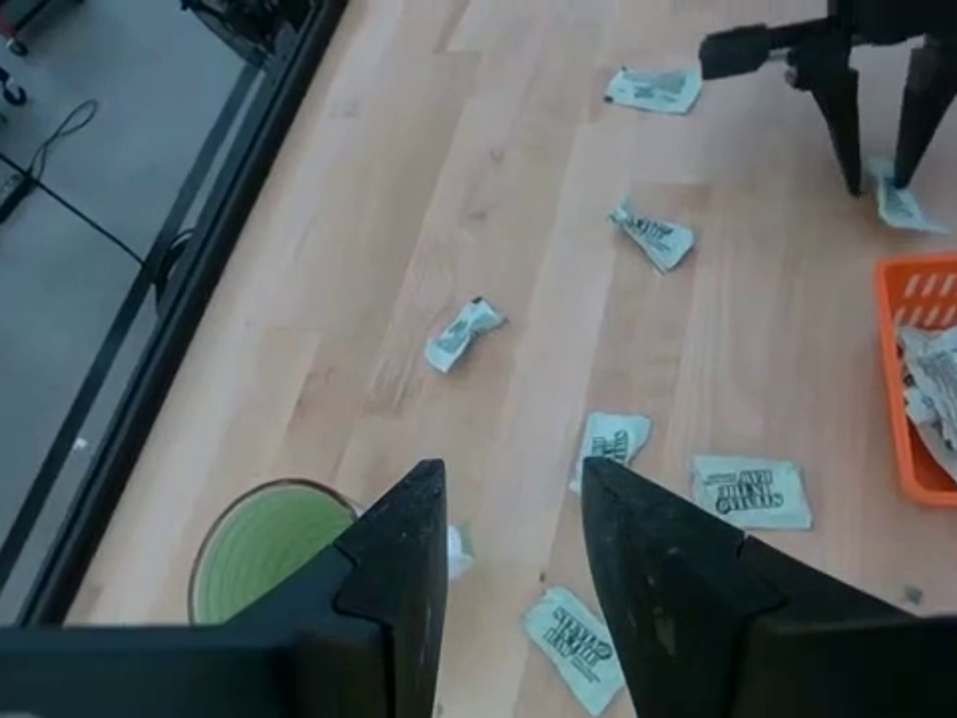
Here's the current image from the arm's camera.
(1) If the image were mistakenly rotated 180 degrees, which side of centre would the green cup land on, right or left?
Solution: right
(2) Suppose the green cup gets nudged to the left in the picture; would it end up more centred?
Solution: no
